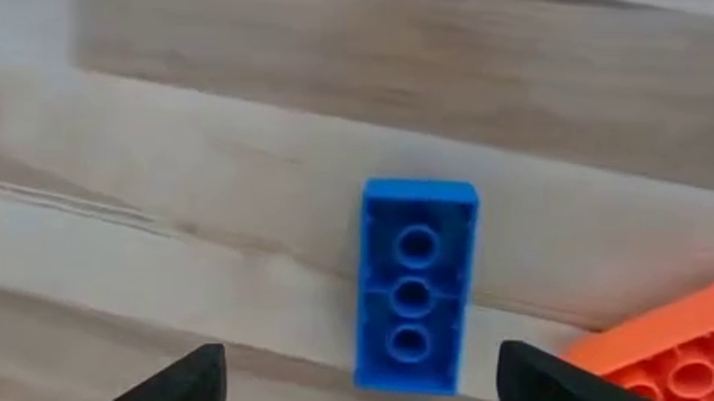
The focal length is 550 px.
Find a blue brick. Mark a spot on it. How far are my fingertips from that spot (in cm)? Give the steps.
Where the fingertips would meet: at (368, 363), depth ≈ 10.9 cm
Blue brick: at (413, 308), depth ≈ 16.5 cm
Ahead = object depth - fingertip depth = 16.5 - 10.9 = 5.6 cm
Right of the fingertips ≈ 1.9 cm
Down from the fingertips ≈ -0.7 cm
Straight-line distance = sqrt(ahead^2 + right^2 + down^2) = sqrt(5.6^2 + 1.9^2 + (-0.7)^2) = 6.0 cm
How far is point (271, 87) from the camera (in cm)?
17.3
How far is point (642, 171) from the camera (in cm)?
16.6
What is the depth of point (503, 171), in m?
0.17
